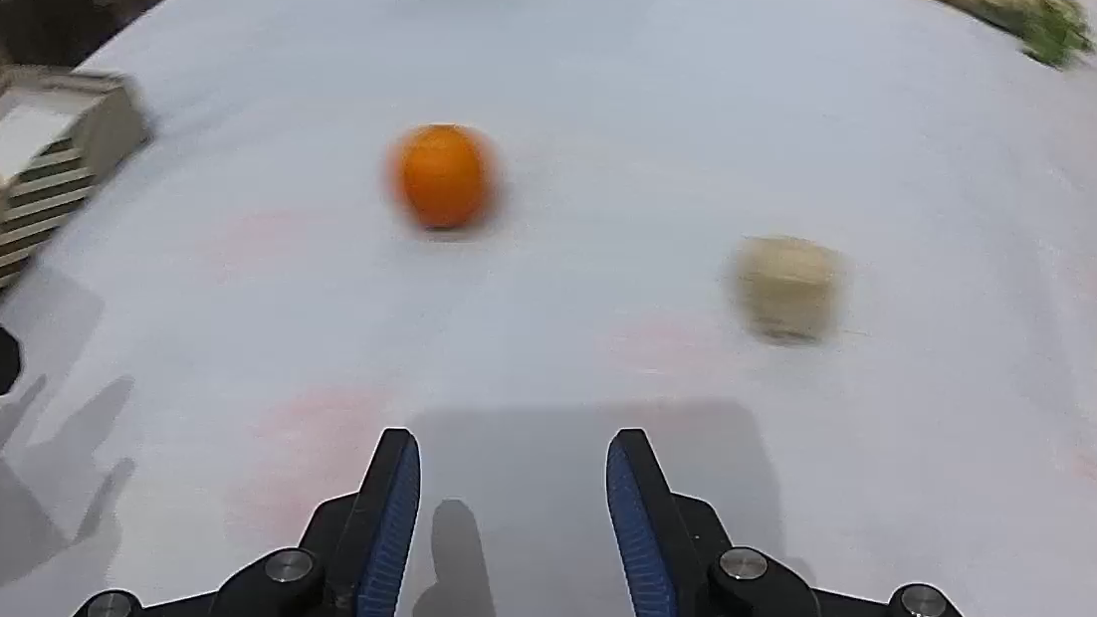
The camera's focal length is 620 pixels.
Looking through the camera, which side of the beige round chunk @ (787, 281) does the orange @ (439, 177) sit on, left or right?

Left

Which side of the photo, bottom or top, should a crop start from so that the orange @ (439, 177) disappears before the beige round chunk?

Top

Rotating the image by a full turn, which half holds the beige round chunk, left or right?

Right

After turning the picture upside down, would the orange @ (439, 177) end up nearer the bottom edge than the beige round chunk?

Yes

